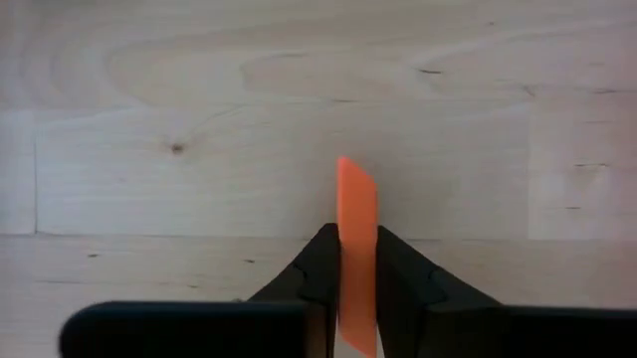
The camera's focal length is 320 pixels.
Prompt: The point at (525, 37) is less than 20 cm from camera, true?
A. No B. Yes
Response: B

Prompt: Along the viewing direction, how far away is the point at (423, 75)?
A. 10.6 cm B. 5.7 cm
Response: A

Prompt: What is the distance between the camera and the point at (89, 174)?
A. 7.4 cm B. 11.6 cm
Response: B

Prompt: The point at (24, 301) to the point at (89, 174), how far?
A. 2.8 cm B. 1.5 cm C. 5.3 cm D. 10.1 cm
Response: C

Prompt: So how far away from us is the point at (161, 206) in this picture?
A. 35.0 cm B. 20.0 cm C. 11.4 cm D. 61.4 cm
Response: C

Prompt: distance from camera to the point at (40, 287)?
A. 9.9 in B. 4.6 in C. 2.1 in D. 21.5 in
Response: B

